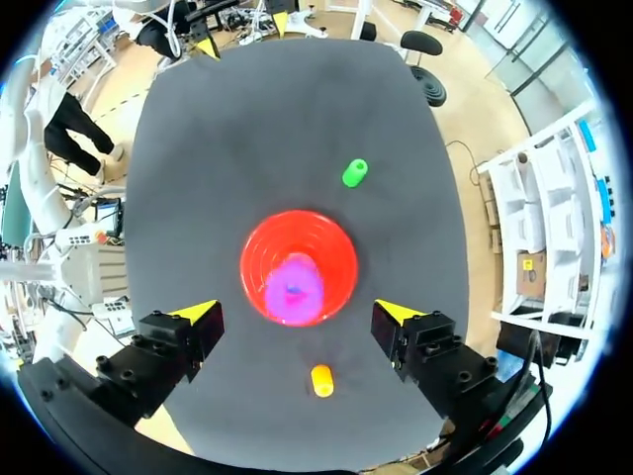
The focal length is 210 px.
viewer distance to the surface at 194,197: 32.0 cm
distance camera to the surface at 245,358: 29.2 cm
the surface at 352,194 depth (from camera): 32.3 cm
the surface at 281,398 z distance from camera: 28.3 cm
